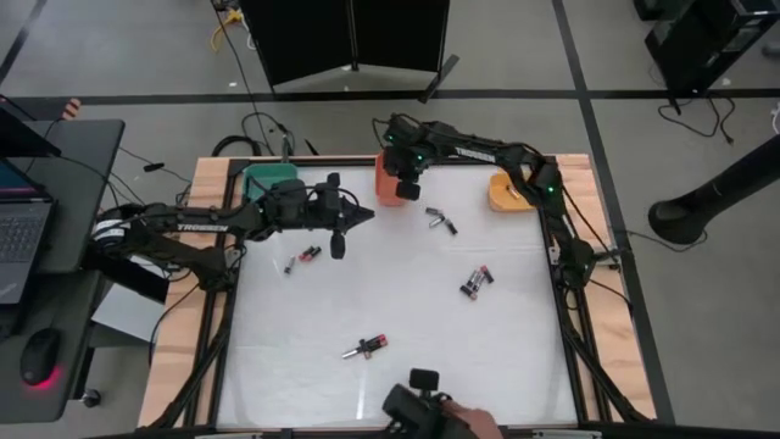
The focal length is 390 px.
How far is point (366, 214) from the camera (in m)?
0.882
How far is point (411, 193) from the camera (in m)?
1.009
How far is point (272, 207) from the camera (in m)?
0.771
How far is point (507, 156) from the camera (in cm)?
77.0
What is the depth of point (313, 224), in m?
0.830
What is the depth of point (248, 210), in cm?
79.1
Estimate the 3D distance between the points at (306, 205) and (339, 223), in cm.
8.0
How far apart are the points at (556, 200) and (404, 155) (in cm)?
38.5
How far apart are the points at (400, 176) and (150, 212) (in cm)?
58.8
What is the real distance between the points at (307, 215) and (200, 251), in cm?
28.1
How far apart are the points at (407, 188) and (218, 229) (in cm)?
46.6
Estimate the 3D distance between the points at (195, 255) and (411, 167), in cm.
54.8
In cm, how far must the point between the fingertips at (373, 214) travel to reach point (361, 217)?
3.4
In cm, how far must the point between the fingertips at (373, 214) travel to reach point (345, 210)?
6.4
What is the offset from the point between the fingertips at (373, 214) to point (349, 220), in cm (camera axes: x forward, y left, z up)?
-4.2, 5.1, -1.4
